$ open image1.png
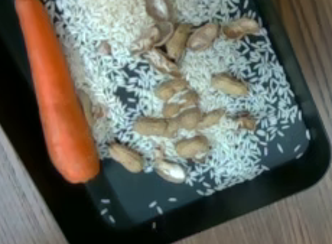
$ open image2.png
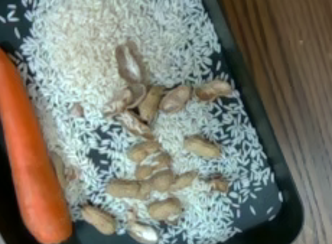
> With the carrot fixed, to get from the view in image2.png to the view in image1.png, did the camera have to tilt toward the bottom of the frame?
yes
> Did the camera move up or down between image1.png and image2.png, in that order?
up
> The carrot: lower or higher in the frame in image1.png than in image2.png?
higher
